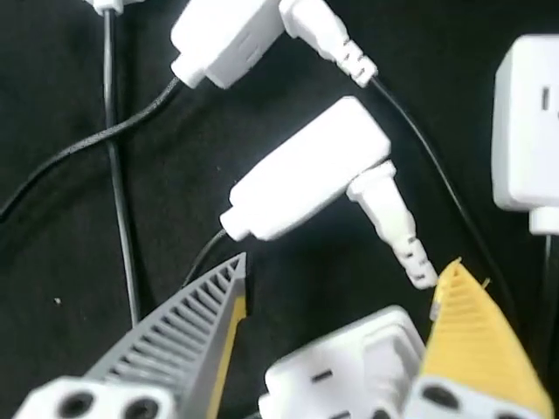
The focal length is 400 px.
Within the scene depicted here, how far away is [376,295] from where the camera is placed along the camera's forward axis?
0.433 feet

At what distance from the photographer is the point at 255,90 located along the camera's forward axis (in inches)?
5.91

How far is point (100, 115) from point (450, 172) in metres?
0.137

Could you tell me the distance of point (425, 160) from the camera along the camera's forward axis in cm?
13.3

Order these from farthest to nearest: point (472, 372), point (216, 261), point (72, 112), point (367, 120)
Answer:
point (72, 112), point (216, 261), point (367, 120), point (472, 372)

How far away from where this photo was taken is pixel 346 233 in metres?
0.137

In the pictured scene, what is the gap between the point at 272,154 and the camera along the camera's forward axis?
11.9 cm

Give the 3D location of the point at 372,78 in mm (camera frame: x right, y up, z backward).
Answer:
(35, 42, -135)

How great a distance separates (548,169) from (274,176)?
0.251ft

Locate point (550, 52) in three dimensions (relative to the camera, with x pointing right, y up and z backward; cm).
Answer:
(8.1, 4.4, -11.4)

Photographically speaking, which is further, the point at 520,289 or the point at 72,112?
the point at 72,112

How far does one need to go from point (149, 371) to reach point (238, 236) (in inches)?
1.99

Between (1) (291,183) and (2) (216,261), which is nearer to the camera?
(1) (291,183)

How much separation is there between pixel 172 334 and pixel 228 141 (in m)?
0.080

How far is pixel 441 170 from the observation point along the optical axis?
0.130 meters

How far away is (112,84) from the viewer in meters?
0.163

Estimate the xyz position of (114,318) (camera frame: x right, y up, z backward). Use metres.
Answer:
(-0.060, -0.044, -0.155)

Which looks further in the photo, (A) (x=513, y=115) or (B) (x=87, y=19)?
(B) (x=87, y=19)

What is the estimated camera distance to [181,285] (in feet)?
0.488

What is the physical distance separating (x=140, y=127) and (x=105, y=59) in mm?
32

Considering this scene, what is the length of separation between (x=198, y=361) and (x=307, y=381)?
0.048 meters

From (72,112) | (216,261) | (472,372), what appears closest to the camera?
(472,372)

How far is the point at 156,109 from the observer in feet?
0.521
